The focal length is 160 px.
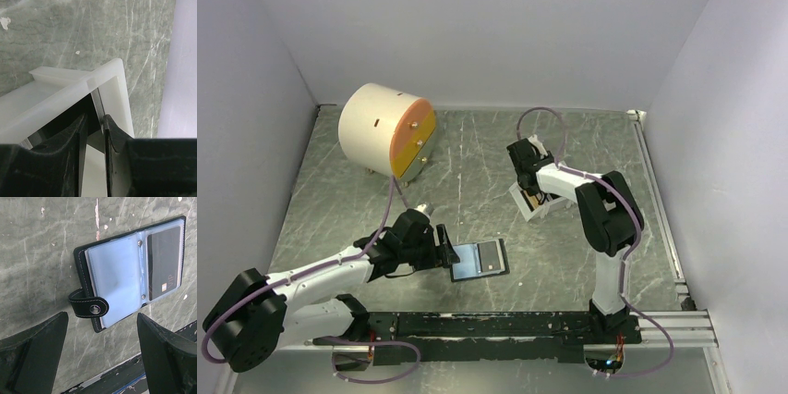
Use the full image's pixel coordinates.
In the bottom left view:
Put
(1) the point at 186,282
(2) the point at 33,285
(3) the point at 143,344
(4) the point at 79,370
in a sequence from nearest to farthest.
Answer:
(3) the point at 143,344
(2) the point at 33,285
(4) the point at 79,370
(1) the point at 186,282

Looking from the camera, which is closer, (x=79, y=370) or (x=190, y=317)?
(x=79, y=370)

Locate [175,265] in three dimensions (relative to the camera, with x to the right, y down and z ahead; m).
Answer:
(0.104, -0.040, 0.211)

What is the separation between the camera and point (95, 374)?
23.0cm

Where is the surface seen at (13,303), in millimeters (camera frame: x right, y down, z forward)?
(-73, 7, 141)

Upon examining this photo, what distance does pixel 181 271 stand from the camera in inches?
8.82

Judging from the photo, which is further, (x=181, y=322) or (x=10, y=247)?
(x=181, y=322)

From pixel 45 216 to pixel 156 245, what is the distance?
0.122m

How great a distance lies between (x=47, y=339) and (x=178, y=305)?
0.239 meters

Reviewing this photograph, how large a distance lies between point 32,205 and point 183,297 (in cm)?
25.9

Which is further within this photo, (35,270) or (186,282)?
(186,282)

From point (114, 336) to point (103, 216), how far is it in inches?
5.88

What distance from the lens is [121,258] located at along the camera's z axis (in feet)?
0.551

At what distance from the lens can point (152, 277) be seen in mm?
199

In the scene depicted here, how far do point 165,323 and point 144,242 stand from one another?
0.162 meters

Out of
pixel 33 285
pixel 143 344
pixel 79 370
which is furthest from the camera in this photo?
pixel 79 370

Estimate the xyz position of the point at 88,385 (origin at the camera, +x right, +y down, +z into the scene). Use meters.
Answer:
(-0.014, 0.129, 0.229)

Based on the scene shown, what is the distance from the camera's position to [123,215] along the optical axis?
0.162m

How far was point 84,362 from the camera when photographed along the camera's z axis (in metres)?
0.210

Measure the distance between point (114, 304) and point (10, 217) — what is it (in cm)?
12.4

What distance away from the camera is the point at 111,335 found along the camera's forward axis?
0.710 feet

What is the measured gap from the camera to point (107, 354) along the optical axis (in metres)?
0.226

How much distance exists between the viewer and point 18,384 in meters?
0.080
